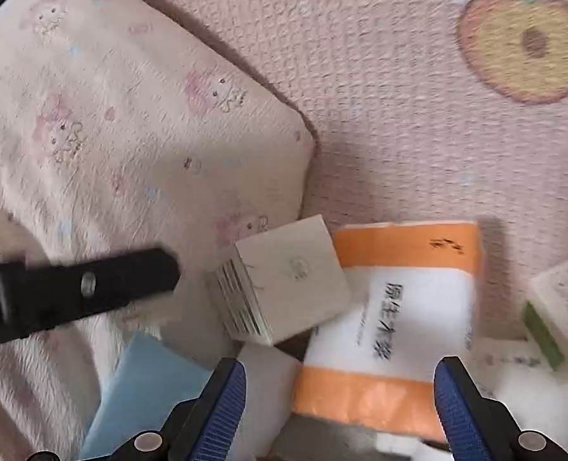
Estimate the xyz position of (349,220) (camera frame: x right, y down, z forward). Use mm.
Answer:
(45, -7, 270)

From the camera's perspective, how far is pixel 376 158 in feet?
0.788

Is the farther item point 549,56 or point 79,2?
point 79,2

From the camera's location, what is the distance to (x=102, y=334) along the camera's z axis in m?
0.215

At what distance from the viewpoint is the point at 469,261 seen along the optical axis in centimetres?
17.7

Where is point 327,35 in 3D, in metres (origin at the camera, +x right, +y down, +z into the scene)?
(0.021, -0.110, 0.200)

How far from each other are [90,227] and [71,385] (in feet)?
0.316

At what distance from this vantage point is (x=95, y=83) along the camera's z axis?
21.6 centimetres

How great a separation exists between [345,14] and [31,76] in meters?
0.201

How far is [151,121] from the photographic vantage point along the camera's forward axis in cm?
22.5

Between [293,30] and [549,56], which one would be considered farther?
[293,30]

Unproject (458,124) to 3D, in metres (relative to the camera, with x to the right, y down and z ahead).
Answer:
(0.095, -0.061, 0.197)

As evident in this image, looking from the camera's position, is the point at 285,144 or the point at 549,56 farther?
the point at 285,144

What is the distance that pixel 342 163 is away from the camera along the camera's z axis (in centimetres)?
25.8

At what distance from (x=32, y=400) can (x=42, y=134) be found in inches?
6.39

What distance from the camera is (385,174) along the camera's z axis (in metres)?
0.242

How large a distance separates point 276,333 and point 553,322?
0.129 metres

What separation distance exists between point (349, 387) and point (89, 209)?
178mm

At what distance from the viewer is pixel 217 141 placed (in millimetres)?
235

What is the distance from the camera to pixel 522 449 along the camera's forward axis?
0.059m

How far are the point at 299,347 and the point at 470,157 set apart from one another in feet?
0.483
